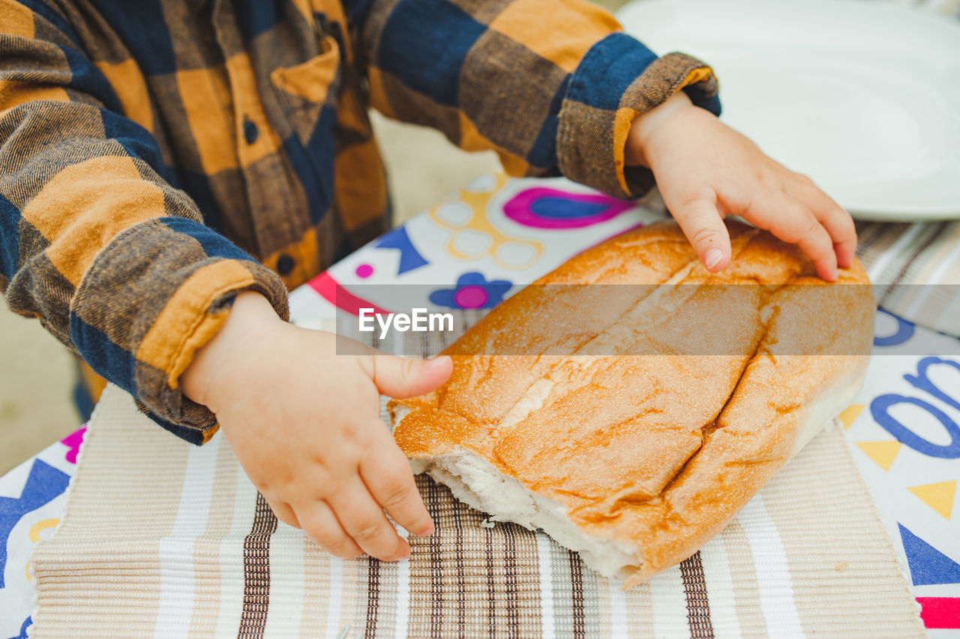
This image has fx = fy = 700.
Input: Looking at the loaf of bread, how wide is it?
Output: Somewhere near 13.0 centimeters.
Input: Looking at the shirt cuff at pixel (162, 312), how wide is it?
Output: Somewhere near 7.1 centimeters.
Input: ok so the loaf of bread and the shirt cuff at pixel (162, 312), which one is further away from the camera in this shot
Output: The loaf of bread is further away.
